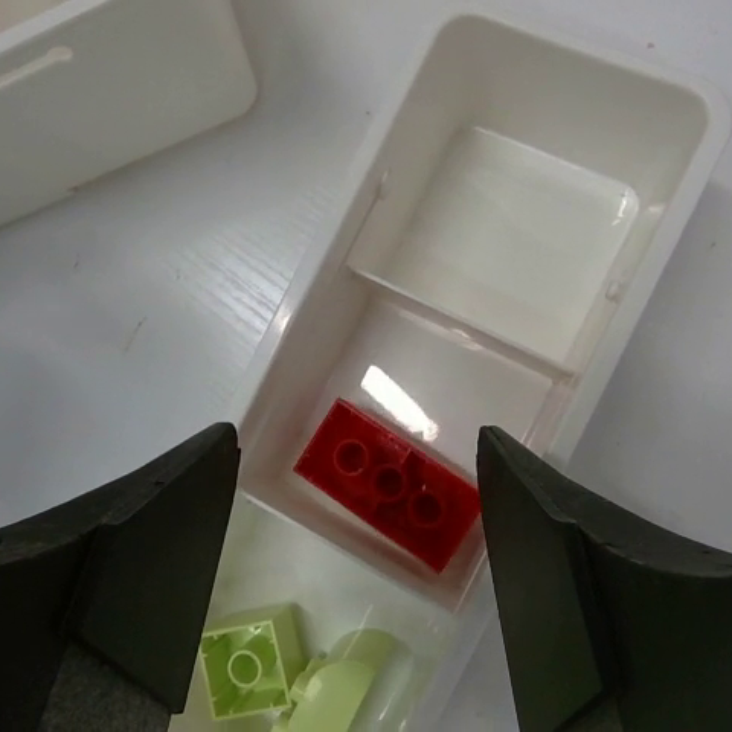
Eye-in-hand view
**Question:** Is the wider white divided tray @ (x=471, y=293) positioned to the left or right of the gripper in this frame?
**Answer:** right

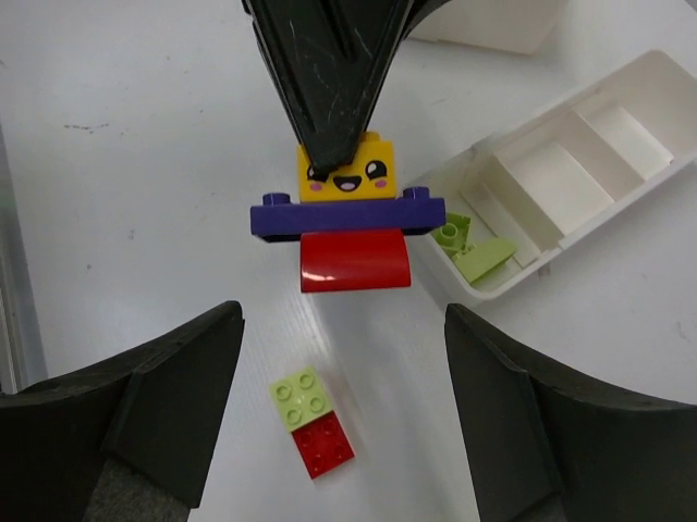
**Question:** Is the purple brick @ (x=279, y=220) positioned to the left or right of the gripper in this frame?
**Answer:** left

